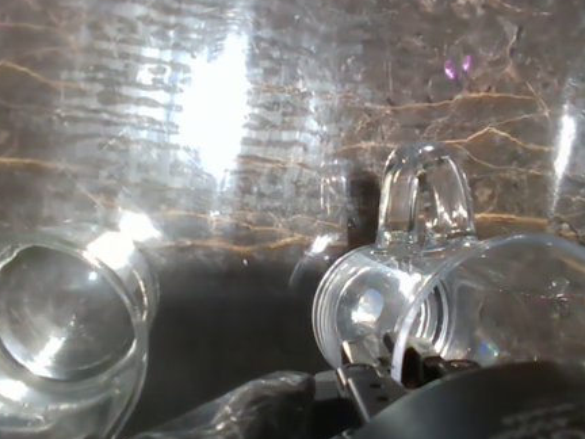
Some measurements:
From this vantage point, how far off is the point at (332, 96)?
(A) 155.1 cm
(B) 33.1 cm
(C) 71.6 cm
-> (B) 33.1 cm
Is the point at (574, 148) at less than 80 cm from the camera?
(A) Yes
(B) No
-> (A) Yes
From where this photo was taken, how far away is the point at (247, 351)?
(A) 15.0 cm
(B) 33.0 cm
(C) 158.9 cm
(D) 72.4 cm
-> (B) 33.0 cm
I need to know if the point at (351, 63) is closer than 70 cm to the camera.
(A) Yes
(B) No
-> (A) Yes
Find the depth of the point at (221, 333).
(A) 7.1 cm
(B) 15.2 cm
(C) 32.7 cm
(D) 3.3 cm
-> (C) 32.7 cm
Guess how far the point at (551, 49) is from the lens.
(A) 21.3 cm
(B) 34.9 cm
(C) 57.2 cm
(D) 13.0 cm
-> (B) 34.9 cm
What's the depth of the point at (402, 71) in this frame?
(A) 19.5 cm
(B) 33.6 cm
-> (B) 33.6 cm
